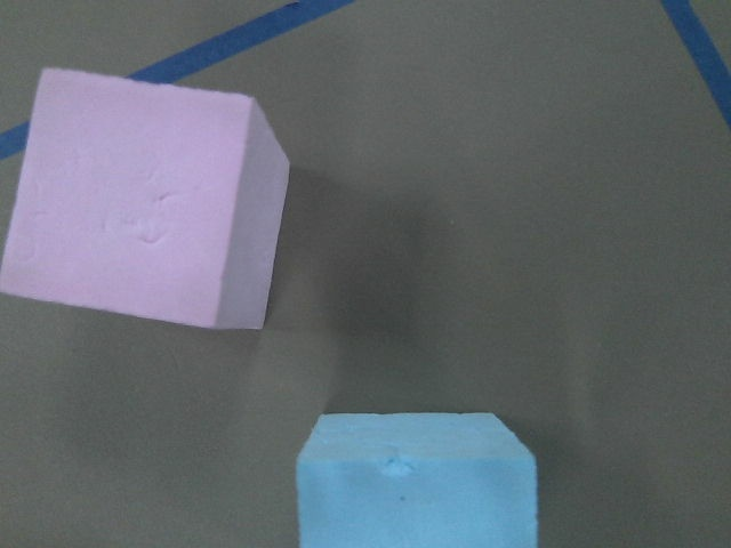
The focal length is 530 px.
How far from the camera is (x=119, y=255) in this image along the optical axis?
0.136 m

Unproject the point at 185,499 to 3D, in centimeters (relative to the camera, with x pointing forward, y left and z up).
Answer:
(18.7, 6.4, -7.9)

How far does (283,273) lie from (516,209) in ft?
0.290

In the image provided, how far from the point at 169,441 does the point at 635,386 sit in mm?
167

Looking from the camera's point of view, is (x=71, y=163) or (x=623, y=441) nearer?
(x=71, y=163)

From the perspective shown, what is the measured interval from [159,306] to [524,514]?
104 millimetres

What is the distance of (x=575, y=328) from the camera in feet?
0.626

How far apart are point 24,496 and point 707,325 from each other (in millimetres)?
252

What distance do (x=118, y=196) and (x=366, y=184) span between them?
88 millimetres

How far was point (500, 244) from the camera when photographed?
19.3 centimetres

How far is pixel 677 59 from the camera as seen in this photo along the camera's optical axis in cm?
19.9

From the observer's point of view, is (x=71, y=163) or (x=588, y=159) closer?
(x=71, y=163)

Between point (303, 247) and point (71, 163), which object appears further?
point (303, 247)

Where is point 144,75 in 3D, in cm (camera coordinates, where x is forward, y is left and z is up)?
(20.0, 8.4, 7.6)

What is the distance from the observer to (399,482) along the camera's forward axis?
131mm

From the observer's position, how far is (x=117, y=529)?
0.611ft

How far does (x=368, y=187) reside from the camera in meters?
0.195

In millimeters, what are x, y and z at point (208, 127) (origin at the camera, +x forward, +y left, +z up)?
(139, 41, 39)

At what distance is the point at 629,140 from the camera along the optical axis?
0.644 ft

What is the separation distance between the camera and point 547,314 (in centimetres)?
19.1
